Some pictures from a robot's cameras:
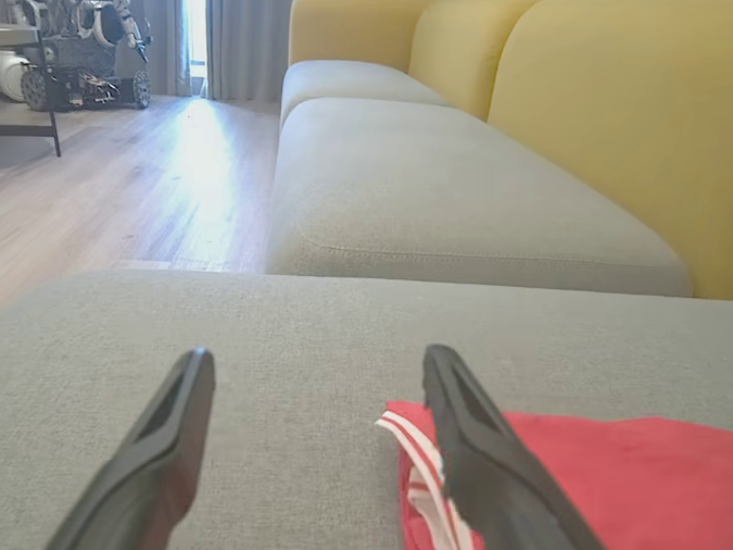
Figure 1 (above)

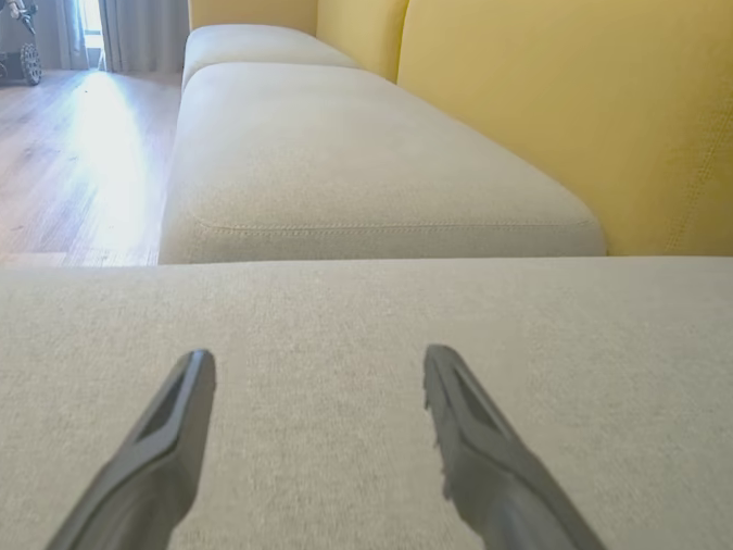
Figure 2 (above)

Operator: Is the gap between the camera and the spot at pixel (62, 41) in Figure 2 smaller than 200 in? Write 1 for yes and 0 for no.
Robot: 1
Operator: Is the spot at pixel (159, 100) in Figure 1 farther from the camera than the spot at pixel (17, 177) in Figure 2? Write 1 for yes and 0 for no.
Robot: 1
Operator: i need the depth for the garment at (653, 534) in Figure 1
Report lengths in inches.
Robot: Roughly 8.4 in.
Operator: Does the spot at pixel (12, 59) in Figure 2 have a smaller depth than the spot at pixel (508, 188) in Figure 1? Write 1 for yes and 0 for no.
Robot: 0
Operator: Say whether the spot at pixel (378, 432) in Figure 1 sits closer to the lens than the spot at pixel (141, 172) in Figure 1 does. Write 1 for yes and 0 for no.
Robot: 1
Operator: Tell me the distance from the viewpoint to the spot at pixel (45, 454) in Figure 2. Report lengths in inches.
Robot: Roughly 8.9 in.
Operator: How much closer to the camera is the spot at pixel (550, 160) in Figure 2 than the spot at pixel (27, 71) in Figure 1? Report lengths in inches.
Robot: 76.3 in.
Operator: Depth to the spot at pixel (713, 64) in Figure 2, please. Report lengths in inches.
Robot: Roughly 24.8 in.
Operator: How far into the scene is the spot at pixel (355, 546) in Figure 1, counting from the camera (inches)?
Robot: Roughly 9.1 in.
